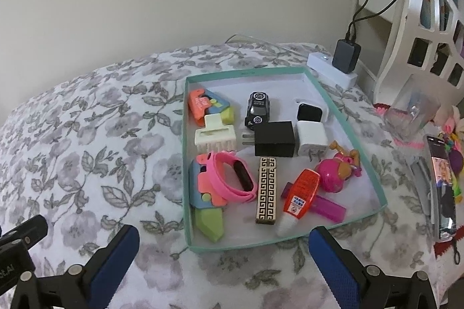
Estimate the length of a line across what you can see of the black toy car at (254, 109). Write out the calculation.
Real span ≈ 3.3 cm
Edge pixels: (247, 108), (269, 113)
Span in pixels = √((269 − 247)² + (113 − 108)²) = 23 px
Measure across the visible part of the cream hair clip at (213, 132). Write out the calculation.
Real span ≈ 5.1 cm
Edge pixels: (195, 134), (235, 131)
Span in pixels = √((235 − 195)² + (134 − 131)²) = 40 px
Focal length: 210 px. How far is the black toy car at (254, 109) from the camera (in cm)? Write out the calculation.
Depth = focal length × real span / span in pixels = 210 × 3.3 / 23 = 30.1 cm
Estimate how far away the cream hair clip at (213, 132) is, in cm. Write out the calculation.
Depth = focal length × real span / span in pixels = 210 × 5.1 / 40 = 26.8 cm
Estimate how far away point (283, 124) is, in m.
0.251
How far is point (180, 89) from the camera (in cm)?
36.8
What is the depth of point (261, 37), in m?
0.492
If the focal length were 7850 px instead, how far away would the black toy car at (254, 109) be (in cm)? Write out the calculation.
Depth = focal length × real span / span in pixels = 7850 × 3.3 / 23 = 1126.3 cm
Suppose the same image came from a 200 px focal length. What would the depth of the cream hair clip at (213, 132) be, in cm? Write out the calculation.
Depth = focal length × real span / span in pixels = 200 × 5.1 / 40 = 25.5 cm
